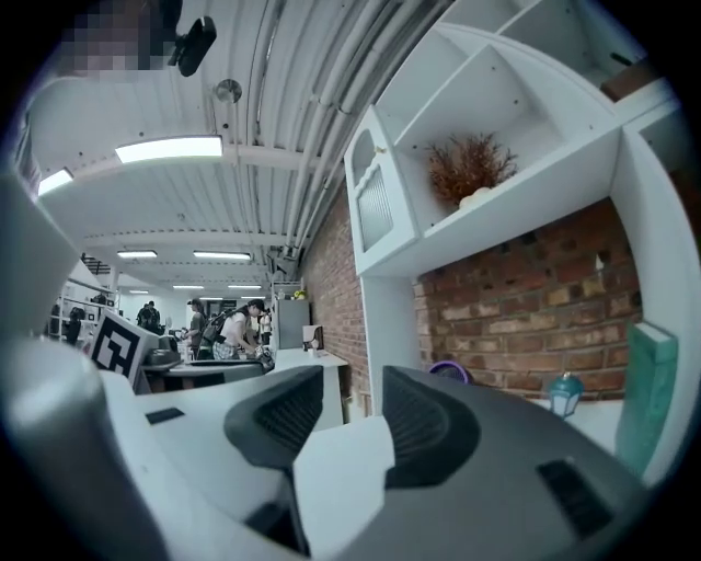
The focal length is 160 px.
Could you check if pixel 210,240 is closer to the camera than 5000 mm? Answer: yes
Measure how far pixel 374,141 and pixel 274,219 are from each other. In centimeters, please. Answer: 267.4 cm
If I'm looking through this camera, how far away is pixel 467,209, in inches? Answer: 9.3 in
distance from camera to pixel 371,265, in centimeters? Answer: 49.6 cm
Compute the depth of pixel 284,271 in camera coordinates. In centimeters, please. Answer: 370.6 cm
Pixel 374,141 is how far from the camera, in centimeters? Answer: 46.6 cm
